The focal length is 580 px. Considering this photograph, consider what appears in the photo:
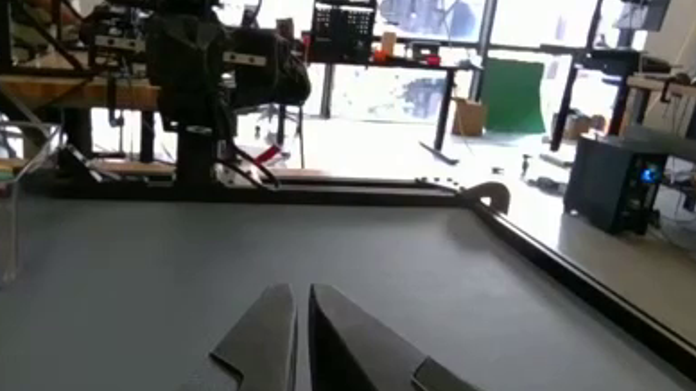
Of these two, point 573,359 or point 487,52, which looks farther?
point 487,52

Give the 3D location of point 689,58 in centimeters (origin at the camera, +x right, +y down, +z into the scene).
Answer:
(228.0, -92.2, 437.7)

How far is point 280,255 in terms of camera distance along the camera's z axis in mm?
595

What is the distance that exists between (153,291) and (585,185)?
3.659 metres

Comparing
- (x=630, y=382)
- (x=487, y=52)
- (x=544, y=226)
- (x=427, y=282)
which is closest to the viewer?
(x=630, y=382)

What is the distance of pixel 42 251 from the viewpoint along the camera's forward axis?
1.736ft

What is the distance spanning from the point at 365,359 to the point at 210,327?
39.2cm

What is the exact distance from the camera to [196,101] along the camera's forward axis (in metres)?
0.690

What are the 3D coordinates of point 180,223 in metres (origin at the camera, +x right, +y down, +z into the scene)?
(-0.193, 0.032, 0.651)

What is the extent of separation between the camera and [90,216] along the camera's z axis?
635 millimetres

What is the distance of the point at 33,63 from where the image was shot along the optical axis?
1.909 meters

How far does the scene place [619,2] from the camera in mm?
4482

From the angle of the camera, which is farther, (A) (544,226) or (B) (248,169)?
(A) (544,226)

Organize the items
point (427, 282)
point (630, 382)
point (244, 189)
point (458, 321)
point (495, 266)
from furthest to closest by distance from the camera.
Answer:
1. point (244, 189)
2. point (495, 266)
3. point (427, 282)
4. point (458, 321)
5. point (630, 382)

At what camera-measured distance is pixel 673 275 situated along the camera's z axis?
10.191 ft

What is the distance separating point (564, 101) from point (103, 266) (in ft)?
15.189

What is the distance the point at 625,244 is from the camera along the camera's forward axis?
3.478 meters

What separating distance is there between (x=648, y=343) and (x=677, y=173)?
3.846 meters

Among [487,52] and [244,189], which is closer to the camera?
[244,189]

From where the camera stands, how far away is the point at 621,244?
3.470 m

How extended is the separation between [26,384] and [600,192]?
374.1cm

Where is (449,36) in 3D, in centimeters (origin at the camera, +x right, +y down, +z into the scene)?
(77.5, -125.2, 485.5)

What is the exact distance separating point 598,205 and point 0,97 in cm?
359.9
